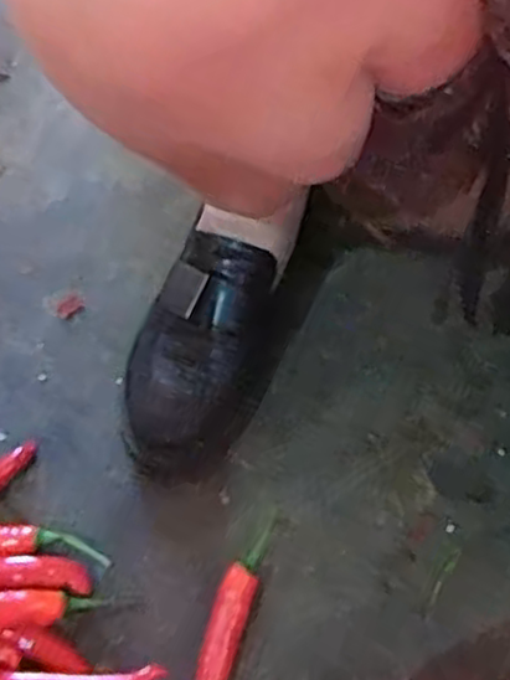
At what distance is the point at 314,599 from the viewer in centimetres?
50.0

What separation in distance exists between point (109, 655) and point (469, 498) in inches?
9.10

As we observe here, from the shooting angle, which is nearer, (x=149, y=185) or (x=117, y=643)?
(x=117, y=643)

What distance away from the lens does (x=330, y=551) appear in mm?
515

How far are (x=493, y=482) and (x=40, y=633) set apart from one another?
0.279m

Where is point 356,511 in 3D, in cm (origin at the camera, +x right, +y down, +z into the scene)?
(6.3, 10.6, 52.8)

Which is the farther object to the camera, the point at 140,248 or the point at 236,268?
the point at 140,248

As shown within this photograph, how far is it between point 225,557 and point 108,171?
1.129ft

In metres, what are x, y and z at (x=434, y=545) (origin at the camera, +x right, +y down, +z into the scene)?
(0.107, 0.123, 0.508)

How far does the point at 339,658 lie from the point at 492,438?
0.165m

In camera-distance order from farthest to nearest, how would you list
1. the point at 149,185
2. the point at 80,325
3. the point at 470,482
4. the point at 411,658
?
the point at 149,185 > the point at 80,325 > the point at 470,482 > the point at 411,658

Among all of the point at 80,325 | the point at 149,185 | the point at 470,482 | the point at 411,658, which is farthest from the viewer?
the point at 149,185

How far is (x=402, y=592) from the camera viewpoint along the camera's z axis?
19.52 inches

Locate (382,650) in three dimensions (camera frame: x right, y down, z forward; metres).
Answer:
(0.072, 0.175, 0.479)

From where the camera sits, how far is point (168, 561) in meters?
0.532

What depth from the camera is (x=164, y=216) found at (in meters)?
0.699

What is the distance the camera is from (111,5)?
191 mm

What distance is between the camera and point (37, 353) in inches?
24.39

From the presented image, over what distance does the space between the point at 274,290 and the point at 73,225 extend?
0.208 metres

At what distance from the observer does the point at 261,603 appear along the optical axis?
1.648ft

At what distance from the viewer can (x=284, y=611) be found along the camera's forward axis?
1.636ft

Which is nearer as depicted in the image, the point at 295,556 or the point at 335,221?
the point at 295,556

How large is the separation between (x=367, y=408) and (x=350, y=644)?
151 millimetres
